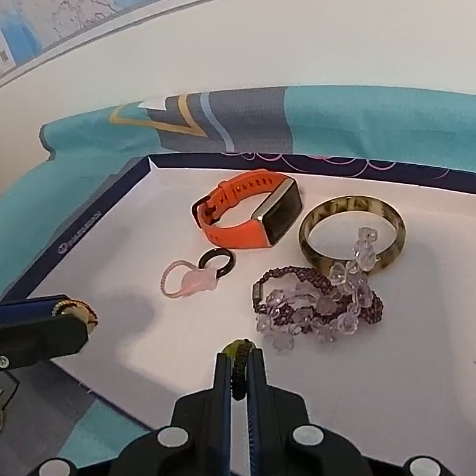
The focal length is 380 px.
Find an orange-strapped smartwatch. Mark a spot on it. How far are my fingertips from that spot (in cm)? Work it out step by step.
Where the fingertips would meet: at (238, 374), depth ≈ 12.9 cm
Orange-strapped smartwatch: at (268, 224), depth ≈ 21.4 cm
Forward = object depth − fingertip depth = 21.4 − 12.9 = 8.5 cm
Right of the fingertips ≈ 1.8 cm
Down from the fingertips ≈ -6.3 cm
Distance = √(forward² + right² + down²) = √(8.5² + 1.8² + (-6.3)²) = 10.7 cm
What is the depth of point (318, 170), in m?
0.234
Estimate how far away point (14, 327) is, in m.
0.131
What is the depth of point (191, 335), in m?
0.196
